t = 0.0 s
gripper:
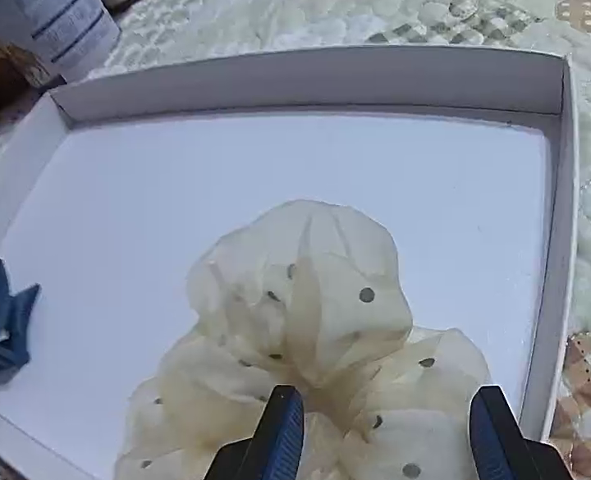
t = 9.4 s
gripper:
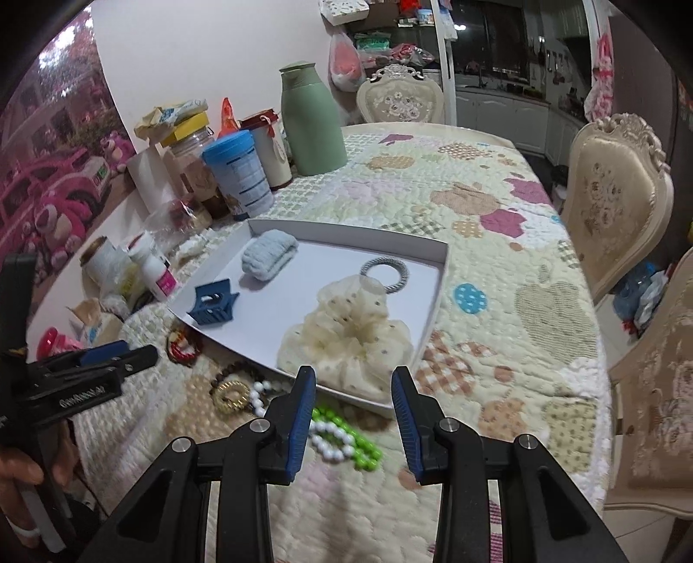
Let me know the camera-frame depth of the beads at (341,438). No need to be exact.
about 0.20m
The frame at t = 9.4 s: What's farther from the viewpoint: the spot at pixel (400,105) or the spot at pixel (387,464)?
the spot at pixel (400,105)
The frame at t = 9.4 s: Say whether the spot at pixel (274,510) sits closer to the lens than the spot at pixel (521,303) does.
yep
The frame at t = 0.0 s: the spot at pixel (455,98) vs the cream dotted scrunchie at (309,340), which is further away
the spot at pixel (455,98)
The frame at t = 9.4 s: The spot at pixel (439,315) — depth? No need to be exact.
about 0.28m
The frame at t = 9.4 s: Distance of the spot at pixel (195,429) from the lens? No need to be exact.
about 0.24m
